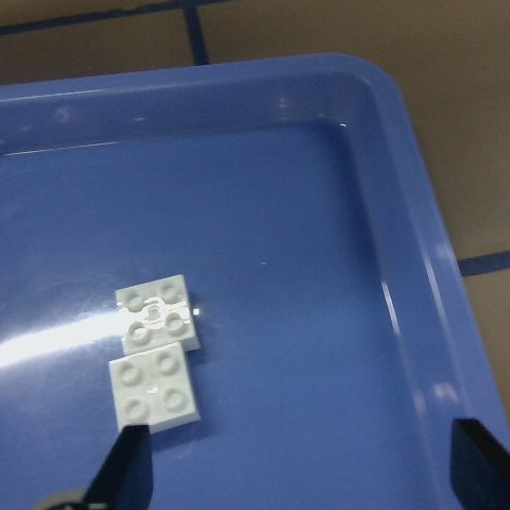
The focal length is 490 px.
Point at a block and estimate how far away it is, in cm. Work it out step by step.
Position in the image: (154, 395)
Edges: (142, 352), (161, 431)
Apparent size = sqrt((161 - 142)^2 + (431 - 352)^2) = 81 px
True size: about 3.5 cm
Depth = focal length * true size / apparent size = 490 * 3.5 / 81 = 21.2 cm
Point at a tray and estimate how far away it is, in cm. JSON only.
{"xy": [265, 180], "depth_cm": 28.2}
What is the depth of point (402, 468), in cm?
21.3
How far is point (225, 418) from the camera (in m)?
0.224
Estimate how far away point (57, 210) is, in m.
0.273
